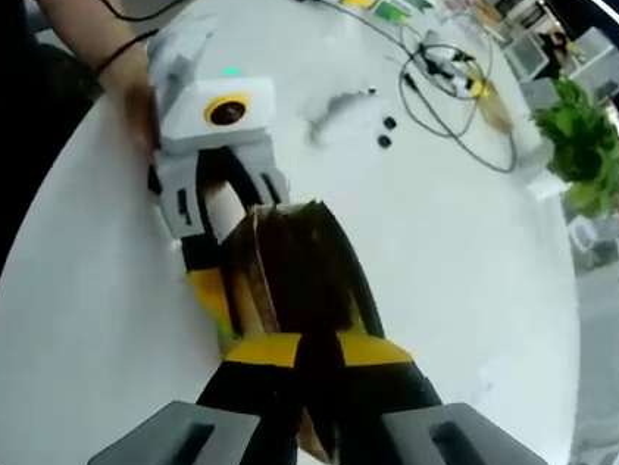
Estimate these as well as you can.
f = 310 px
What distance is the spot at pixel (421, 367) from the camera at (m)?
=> 0.346
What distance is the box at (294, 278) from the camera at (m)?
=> 0.125
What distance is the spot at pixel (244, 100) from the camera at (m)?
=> 0.170
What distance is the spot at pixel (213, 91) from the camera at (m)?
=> 0.153
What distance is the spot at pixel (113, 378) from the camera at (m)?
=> 0.197
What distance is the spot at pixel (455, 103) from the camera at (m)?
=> 0.613
